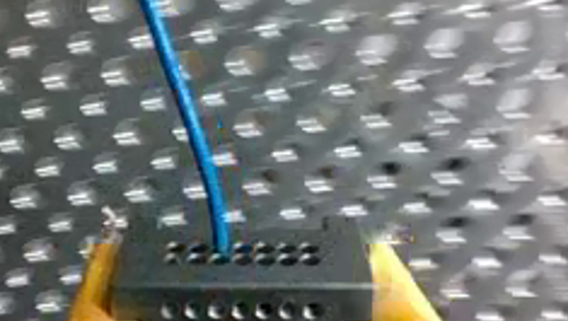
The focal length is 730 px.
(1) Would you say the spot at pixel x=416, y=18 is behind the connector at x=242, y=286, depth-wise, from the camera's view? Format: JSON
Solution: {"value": true}
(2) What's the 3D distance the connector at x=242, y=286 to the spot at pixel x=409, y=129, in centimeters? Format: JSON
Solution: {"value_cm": 12.9}
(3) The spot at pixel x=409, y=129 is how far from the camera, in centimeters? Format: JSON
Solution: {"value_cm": 23.0}
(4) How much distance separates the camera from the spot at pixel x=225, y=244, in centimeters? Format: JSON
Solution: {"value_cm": 12.1}
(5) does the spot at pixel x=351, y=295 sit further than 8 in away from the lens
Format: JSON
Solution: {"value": false}
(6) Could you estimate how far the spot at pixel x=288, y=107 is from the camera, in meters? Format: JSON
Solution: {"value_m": 0.229}
